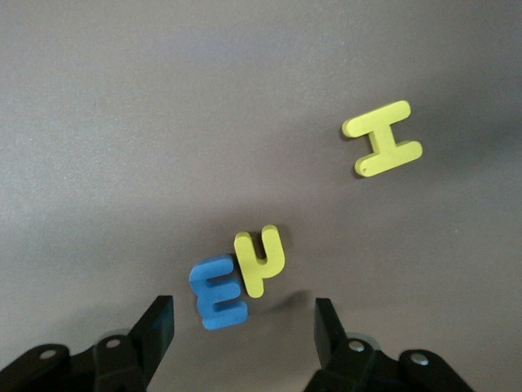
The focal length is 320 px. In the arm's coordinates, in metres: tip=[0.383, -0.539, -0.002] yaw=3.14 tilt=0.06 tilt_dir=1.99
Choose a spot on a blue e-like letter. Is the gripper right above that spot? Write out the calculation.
Blue e-like letter: at (216, 291)
Where the gripper would land: (243, 319)
Error right in the picture ≈ -0.013 m
Error up in the picture ≈ 0.016 m
Picture right, in the arm's axes = (cos(yaw), sin(yaw)) = (cos(3.14), sin(3.14)) = (-1.000, 0.002)
Picture up, in the arm's axes = (-sin(yaw), cos(yaw)) = (-0.002, -1.000)
Move = error right × picture right + error up × picture up = -0.013 × (-1.000, 0.002) + 0.016 × (-0.002, -1.000) = (0.013, -0.016) m
New position = tip + move = (0.383, -0.539) + (0.013, -0.016) = (0.396, -0.555) m
Length of the move = √(0.013² + (-0.016)²) = 0.021 m
Lined up (within 0.02 m)? 0.021 ≥ 0.02, so no
